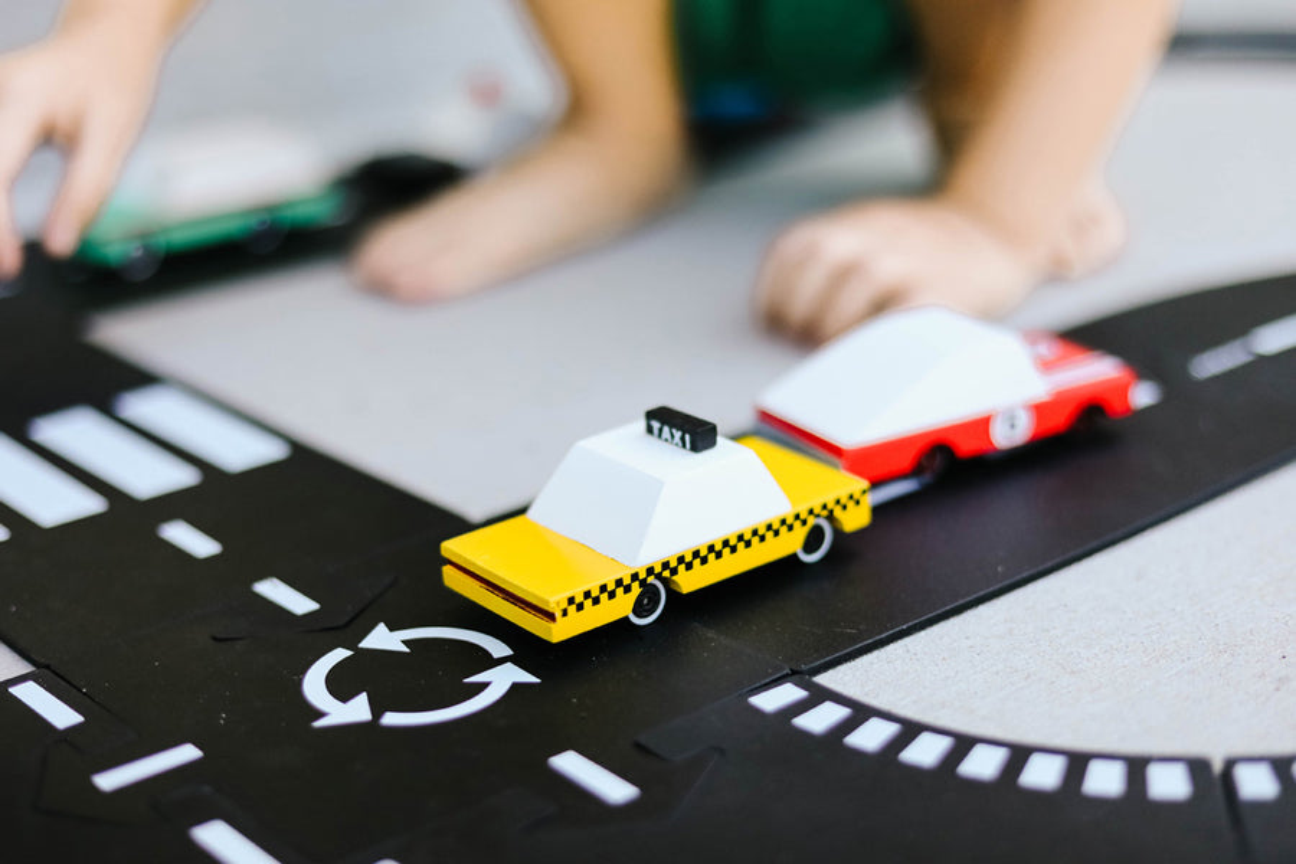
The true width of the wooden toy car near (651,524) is 3.5 centimetres.
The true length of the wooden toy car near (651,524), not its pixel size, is 8.0 centimetres.
